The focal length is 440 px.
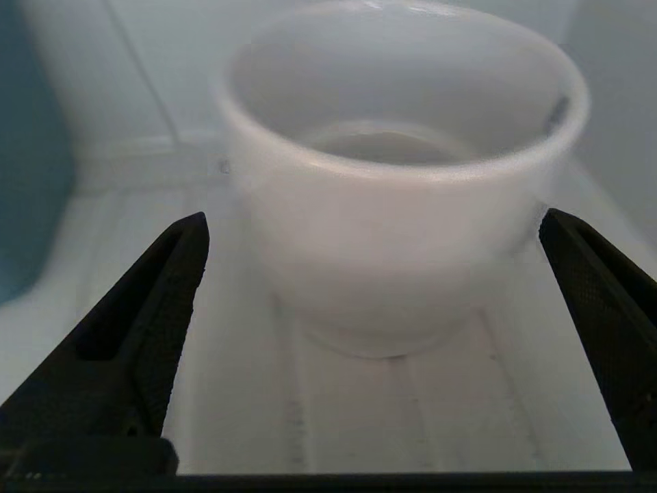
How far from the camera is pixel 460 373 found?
5.07 inches

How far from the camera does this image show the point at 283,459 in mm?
115

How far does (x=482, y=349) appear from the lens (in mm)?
133

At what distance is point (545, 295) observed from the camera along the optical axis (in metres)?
0.145

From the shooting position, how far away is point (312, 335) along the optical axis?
0.451ft

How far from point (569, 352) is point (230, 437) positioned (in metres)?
0.101

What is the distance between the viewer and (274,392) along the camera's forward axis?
0.415 ft

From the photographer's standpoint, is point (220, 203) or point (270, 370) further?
point (220, 203)

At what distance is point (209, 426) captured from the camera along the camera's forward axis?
12.1 centimetres

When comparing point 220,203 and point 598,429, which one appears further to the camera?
point 220,203

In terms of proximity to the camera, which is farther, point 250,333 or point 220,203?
point 220,203

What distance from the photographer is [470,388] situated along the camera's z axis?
4.94 inches

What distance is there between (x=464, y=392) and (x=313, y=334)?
0.156 ft

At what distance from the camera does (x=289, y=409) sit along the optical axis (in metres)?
0.123

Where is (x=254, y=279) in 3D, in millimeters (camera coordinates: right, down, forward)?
(-25, 11, 153)

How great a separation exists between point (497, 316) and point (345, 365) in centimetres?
5.2

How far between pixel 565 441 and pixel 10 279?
178 mm

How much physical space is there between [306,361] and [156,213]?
93 millimetres

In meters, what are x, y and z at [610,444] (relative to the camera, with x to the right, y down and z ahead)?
(0.075, 0.053, 0.115)

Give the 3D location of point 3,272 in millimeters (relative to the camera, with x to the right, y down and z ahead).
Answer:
(-107, 9, 148)
